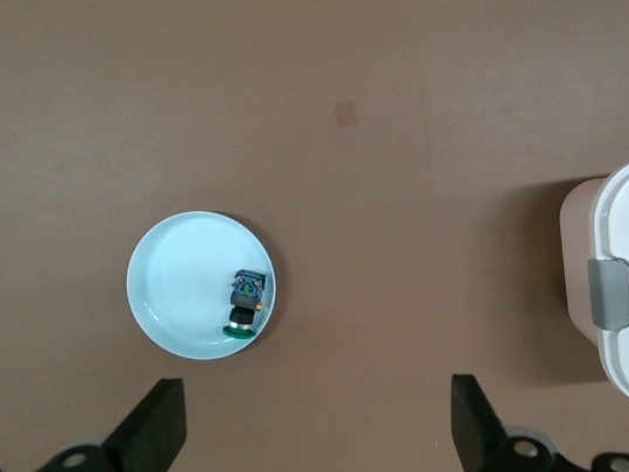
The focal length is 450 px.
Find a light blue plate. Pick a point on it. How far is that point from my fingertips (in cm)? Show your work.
Where the fingertips would meet: pixel (321, 384), depth: about 16.4 cm
Light blue plate: pixel (184, 263), depth: about 56.7 cm
Forward = object depth - fingertip depth = 56.7 - 16.4 = 40.3 cm
Right of the fingertips: about -19.7 cm
Down from the fingertips: about 0.1 cm
Distance = sqrt(forward^2 + right^2 + down^2) = sqrt(40.3^2 + (-19.7)^2 + 0.1^2) = 44.9 cm
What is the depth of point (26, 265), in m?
0.57
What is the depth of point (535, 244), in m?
0.55
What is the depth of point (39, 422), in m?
0.59
